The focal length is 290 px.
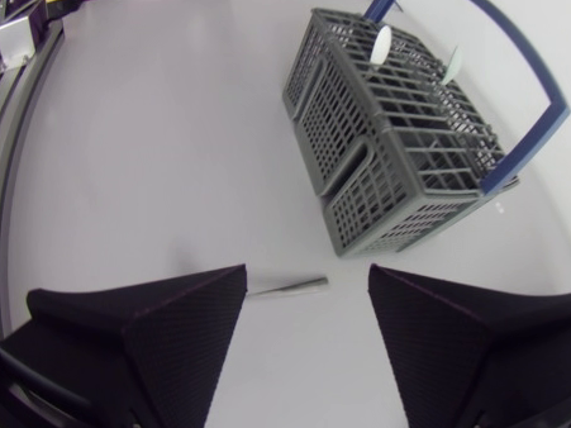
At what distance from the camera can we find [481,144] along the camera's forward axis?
19.6cm

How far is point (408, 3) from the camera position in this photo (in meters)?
0.682

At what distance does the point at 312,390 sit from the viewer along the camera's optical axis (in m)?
0.193

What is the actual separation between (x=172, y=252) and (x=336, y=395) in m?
0.172

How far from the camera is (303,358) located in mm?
204

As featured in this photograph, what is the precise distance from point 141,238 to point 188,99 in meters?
0.165

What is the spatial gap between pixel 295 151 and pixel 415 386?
0.256m

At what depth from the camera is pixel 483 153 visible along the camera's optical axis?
0.623 feet

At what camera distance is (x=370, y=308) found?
23.7cm

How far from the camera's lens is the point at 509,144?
0.485m

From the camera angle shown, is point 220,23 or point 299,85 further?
point 220,23

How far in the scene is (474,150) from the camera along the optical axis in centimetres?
18.5

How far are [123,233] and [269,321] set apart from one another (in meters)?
0.136

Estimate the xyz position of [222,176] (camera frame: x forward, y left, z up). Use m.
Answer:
(0.259, 0.058, 0.034)

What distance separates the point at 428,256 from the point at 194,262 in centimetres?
23.3

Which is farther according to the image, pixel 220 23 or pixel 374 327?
pixel 220 23

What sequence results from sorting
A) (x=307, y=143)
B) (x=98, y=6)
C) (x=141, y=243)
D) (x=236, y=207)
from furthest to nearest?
1. (x=98, y=6)
2. (x=307, y=143)
3. (x=236, y=207)
4. (x=141, y=243)

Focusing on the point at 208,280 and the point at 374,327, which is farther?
the point at 374,327

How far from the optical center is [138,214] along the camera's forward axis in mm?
221

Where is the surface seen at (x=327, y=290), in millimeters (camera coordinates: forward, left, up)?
(235, -34, -65)

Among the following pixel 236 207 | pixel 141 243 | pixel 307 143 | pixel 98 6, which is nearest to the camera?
pixel 141 243

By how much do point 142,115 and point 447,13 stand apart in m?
0.823

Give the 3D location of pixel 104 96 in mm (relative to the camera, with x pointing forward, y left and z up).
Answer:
(262, 210, 128)
